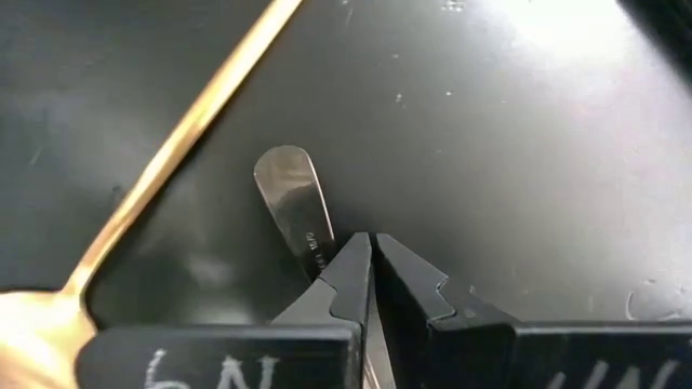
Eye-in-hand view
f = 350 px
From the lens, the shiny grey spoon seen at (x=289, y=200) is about 10.8 centimeters away.
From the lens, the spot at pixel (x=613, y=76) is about 12.9 centimeters away.
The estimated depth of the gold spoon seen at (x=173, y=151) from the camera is 10.4 centimeters.
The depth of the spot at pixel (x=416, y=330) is 6.6 centimeters.
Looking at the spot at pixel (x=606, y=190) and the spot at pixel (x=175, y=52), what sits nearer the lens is the spot at pixel (x=175, y=52).
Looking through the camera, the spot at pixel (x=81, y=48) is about 10.1 centimeters away.
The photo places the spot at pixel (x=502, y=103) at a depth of 12.2 centimeters.
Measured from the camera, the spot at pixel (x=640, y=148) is 13.1 centimeters away.
